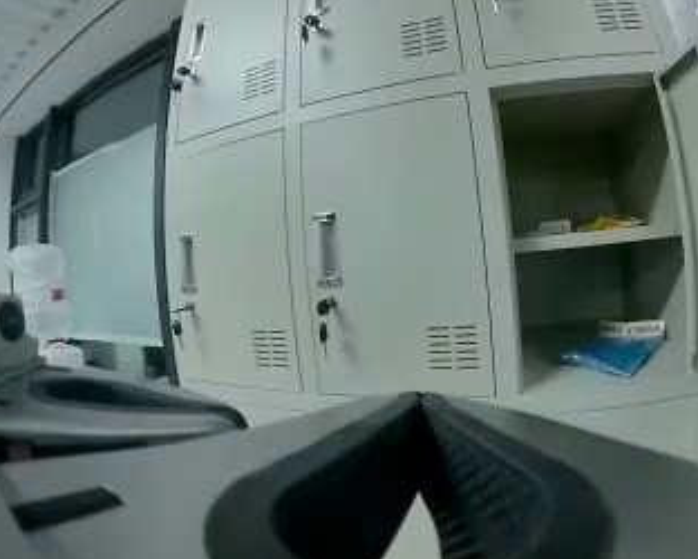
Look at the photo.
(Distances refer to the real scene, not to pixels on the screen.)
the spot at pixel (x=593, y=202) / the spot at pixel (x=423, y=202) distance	21.3 inches
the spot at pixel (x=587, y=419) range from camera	14.7 inches
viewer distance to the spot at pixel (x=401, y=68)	16.9 inches
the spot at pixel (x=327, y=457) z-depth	2.9 inches
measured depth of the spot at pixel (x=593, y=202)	26.0 inches
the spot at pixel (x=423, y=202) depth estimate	17.1 inches
